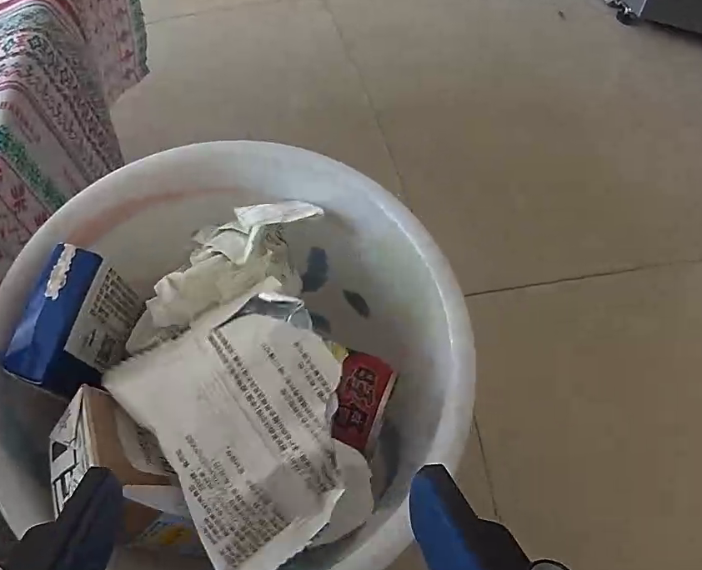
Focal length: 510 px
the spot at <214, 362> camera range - 0.17 m
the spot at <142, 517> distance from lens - 0.15 m
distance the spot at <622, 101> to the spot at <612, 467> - 0.60 m
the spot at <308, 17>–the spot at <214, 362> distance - 0.75 m
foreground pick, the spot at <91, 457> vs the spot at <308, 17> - The spot at <91, 457>
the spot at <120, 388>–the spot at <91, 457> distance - 0.03 m
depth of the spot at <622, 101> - 0.75 m
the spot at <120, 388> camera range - 0.17 m
